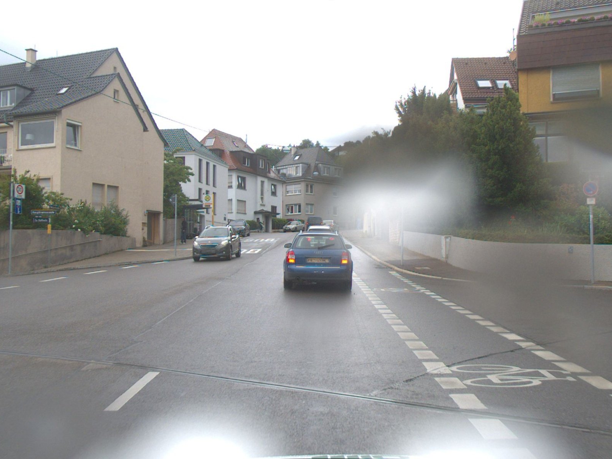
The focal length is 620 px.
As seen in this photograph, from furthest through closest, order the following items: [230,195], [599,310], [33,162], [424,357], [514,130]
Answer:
1. [230,195]
2. [33,162]
3. [514,130]
4. [599,310]
5. [424,357]

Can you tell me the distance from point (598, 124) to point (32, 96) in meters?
31.9

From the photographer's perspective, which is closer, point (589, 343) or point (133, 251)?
point (589, 343)

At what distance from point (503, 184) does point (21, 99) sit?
29.7 m

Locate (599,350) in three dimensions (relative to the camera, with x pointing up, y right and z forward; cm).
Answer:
(-150, 381, 787)

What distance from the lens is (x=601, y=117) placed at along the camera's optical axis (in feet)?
81.2

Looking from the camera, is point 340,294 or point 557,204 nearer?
point 340,294

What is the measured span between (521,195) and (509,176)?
0.78 metres

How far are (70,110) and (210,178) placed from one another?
33290 mm

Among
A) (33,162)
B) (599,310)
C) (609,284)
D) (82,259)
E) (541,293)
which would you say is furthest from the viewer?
(33,162)

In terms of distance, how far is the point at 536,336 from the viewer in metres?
9.10

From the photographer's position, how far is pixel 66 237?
29548 mm

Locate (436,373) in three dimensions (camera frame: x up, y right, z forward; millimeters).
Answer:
(-1505, 1430, 6723)

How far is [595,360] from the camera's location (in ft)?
24.2

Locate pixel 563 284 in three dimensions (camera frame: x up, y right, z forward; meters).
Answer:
(-1.59, 7.82, 18.50)

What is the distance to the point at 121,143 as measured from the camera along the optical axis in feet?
121

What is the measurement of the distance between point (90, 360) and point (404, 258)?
21.0 metres

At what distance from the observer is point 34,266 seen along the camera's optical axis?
28832mm

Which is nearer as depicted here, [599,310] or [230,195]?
[599,310]

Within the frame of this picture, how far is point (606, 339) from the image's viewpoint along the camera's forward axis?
8.72 metres

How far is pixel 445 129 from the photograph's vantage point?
24.4 meters

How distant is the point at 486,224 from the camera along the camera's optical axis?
23.8 metres

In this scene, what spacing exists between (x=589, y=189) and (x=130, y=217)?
2697 cm
